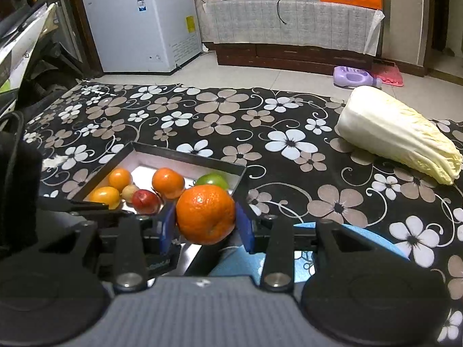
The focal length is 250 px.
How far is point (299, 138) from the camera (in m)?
0.36
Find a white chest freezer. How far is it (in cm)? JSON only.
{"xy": [140, 14], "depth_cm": 164.6}
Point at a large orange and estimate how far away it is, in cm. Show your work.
Pixel: (204, 208)
Edges: (205, 184), (205, 244)
Apparent span = 244 - 184 = 60 px
Actual span ≈ 3.6 cm
Distance = focal length × actual span / apparent span = 250 × 3.6 / 60 = 15.0 cm
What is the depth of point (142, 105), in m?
0.53
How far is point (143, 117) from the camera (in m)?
0.48
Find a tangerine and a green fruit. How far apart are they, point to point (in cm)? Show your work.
Tangerine: pixel (167, 182), depth ≈ 27.9 cm
Green fruit: pixel (212, 176), depth ≈ 28.5 cm
Difference across the image ≈ 5.1 cm
Depth difference = 28.5 - 27.9 = 0.6 cm
Distance = √(difference across the image² + depth difference²) = √(5.1² + 0.6²) = 5.1 cm
